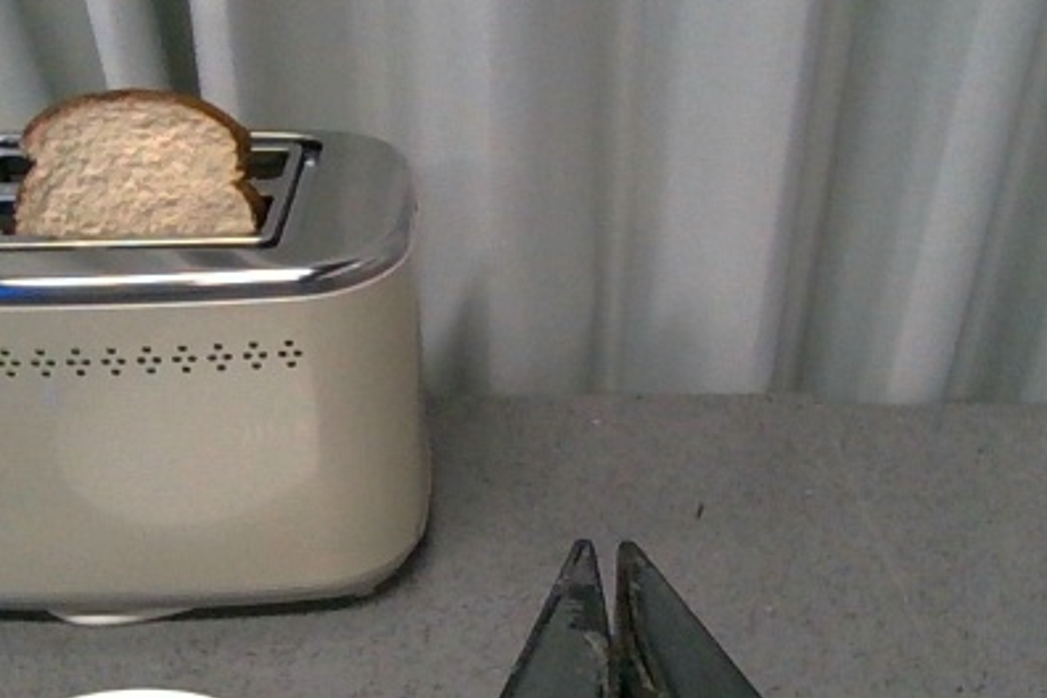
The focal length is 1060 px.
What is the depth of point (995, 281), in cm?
64.0
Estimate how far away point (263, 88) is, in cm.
58.6
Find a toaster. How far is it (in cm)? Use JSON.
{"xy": [93, 432], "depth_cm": 42.0}
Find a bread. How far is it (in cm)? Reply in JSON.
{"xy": [128, 162], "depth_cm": 42.7}
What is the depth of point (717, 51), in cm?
55.5
